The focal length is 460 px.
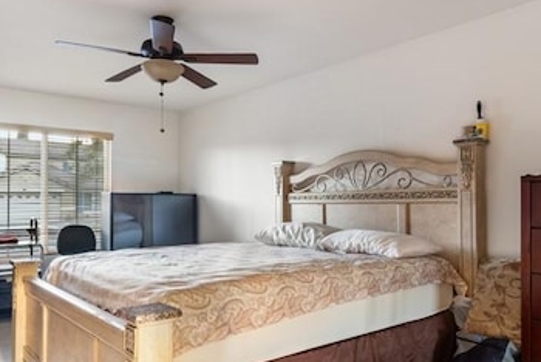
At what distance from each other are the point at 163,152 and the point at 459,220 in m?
4.38

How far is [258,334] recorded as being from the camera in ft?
6.87

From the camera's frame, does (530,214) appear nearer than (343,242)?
Yes

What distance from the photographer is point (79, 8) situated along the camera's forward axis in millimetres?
3137

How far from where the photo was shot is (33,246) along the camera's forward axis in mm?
5062

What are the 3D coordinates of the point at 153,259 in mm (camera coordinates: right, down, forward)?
(-793, 537, 3075)

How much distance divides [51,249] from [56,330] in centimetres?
337

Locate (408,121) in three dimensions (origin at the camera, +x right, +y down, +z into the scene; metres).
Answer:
(1.13, -0.48, 3.77)

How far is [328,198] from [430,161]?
1.07 m

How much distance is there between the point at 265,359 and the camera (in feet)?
6.94

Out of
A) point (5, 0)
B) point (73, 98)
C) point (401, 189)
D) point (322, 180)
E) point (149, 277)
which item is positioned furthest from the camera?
point (73, 98)

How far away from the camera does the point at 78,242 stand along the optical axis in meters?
4.91

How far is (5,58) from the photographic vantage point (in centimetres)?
418

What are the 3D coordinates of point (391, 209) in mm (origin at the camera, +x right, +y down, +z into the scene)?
(991, 242, 3721)

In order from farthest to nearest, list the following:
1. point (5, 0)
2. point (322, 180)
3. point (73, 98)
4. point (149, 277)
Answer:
1. point (73, 98)
2. point (322, 180)
3. point (5, 0)
4. point (149, 277)

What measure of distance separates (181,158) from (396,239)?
411cm

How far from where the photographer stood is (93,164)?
595 cm

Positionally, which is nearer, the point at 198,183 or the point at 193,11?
the point at 193,11

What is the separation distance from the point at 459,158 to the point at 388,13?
1.13 metres

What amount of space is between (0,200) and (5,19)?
267 cm

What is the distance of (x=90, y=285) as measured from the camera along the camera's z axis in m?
2.34

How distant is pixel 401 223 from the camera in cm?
364

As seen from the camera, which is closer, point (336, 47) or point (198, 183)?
point (336, 47)
